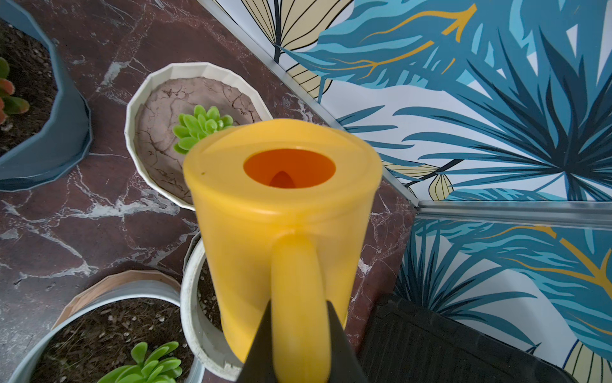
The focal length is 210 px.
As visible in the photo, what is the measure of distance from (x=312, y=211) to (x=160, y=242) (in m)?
0.299

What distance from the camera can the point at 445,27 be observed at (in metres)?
0.255

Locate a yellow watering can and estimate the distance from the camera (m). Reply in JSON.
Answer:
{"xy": [281, 199], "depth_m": 0.074}

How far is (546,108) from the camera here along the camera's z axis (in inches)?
11.08

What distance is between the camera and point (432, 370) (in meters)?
0.080

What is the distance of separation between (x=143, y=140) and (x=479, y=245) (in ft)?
2.110

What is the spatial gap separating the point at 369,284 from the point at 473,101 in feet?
1.225

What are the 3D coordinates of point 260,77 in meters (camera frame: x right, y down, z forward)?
(-0.069, -0.179, 0.372)

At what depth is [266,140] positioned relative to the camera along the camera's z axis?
11.6cm

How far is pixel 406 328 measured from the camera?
0.398m

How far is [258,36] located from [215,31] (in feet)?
0.242

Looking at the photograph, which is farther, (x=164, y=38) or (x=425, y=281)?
(x=425, y=281)

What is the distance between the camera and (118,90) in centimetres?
27.5

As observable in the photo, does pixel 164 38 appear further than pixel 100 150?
Yes

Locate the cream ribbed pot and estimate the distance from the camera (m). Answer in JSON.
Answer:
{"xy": [155, 99], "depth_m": 0.201}

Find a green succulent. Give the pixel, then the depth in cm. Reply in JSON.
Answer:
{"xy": [198, 124], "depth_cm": 20.5}

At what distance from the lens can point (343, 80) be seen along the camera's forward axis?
0.381 metres

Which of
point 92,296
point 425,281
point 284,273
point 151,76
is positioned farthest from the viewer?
point 425,281

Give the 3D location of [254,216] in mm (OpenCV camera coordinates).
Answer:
(-15, 9, 71)

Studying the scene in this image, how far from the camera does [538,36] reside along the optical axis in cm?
22.7
